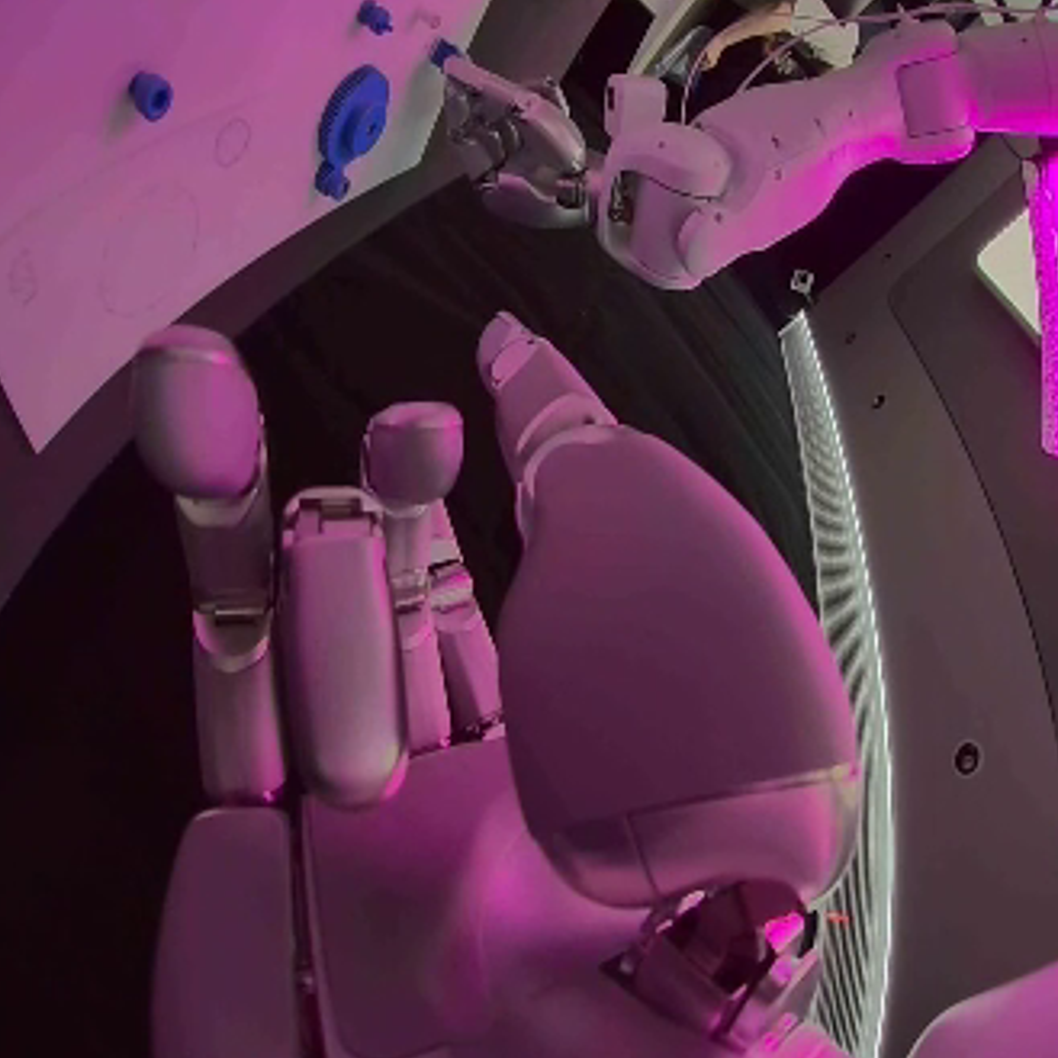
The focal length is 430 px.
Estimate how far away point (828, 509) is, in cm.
150.4
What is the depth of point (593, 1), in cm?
46.1
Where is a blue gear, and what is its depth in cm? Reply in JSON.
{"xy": [355, 117], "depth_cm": 22.8}
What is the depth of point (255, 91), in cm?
15.6
